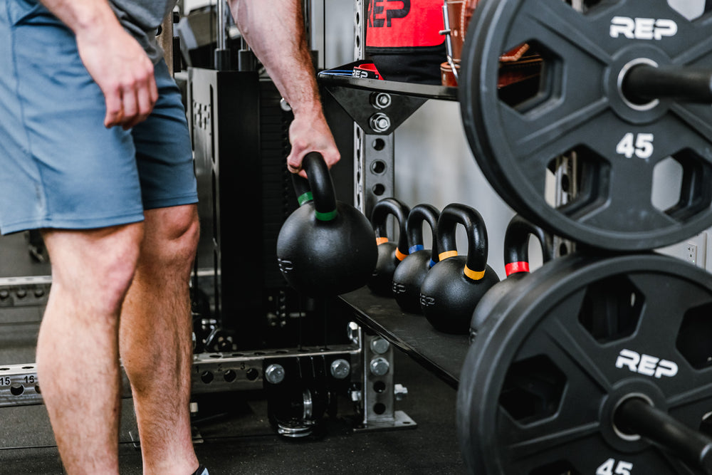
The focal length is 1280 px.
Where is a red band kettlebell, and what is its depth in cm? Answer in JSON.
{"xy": [511, 267], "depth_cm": 224.9}
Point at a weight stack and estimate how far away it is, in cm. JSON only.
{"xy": [242, 202], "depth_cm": 302.8}
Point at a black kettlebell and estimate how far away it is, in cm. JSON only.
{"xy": [324, 238], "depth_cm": 236.4}
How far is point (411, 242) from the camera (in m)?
2.628
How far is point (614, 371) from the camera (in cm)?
174.1
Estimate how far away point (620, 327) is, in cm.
178.2
